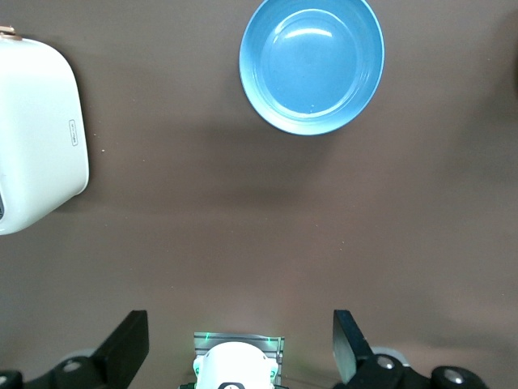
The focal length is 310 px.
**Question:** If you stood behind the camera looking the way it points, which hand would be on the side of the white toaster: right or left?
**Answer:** left

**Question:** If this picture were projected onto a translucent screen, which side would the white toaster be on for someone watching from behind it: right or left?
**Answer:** right

